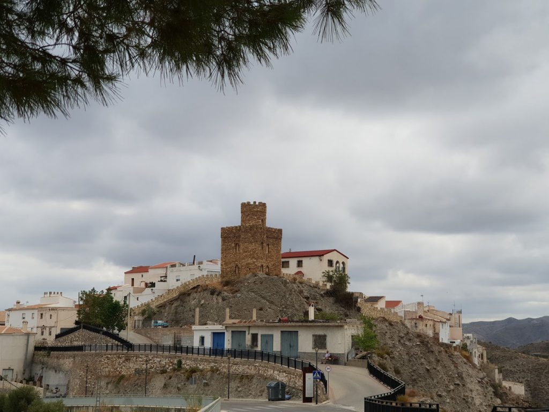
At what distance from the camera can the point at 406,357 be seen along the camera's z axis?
57031 millimetres

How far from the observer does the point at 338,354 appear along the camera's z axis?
4338 centimetres

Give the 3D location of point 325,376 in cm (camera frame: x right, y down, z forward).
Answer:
(284, 947, 3497)

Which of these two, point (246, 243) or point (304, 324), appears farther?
point (246, 243)

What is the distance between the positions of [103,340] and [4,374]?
28.9 ft

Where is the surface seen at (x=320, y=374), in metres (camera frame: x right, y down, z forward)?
(2.26, 8.20, 30.66)

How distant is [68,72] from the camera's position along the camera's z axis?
8758 millimetres

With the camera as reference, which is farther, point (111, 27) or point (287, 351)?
point (287, 351)

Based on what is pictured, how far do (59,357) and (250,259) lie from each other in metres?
29.0

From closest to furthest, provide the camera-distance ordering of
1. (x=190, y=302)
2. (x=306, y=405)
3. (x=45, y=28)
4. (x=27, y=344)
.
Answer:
(x=45, y=28)
(x=306, y=405)
(x=27, y=344)
(x=190, y=302)

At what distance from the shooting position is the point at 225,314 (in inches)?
2746

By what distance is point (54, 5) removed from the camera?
27.5 ft

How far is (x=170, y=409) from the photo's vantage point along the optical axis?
84.8 feet

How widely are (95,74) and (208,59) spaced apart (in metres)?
1.69

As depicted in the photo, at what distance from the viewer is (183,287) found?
3091 inches

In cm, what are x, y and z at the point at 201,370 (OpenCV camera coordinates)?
(-496, 1122, 4303)

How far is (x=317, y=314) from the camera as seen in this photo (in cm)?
6512

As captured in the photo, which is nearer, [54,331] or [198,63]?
[198,63]

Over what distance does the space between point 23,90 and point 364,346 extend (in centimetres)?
3868

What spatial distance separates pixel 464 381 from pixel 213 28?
57.6 meters

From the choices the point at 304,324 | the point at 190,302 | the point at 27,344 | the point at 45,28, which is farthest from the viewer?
the point at 190,302

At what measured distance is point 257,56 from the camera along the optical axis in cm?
938

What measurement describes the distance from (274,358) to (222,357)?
5.46m
